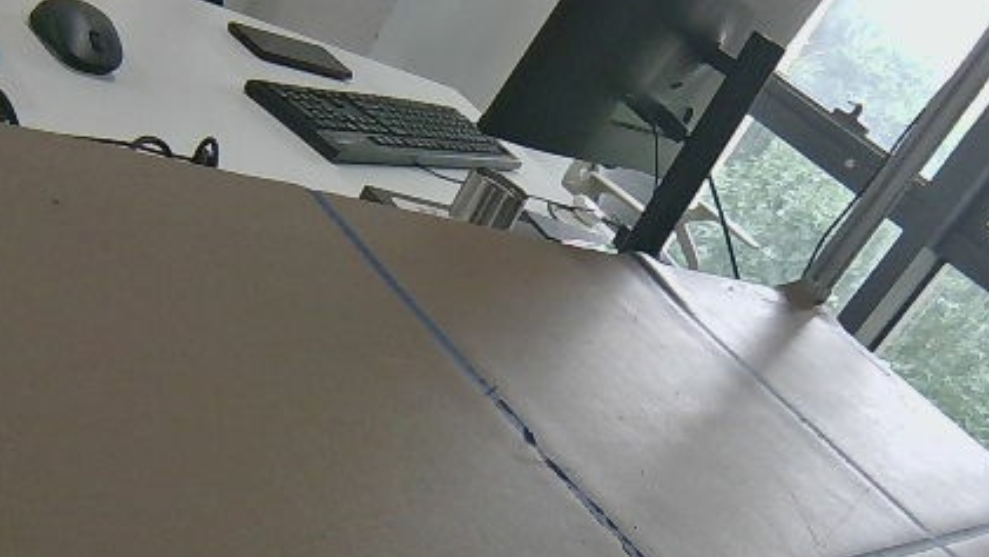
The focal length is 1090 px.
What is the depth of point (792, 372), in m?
1.079
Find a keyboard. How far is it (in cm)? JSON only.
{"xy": [348, 125], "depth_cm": 122.0}
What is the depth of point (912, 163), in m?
1.272
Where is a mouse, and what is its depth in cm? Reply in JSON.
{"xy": [71, 27], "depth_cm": 99.1}
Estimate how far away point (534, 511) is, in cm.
57.4
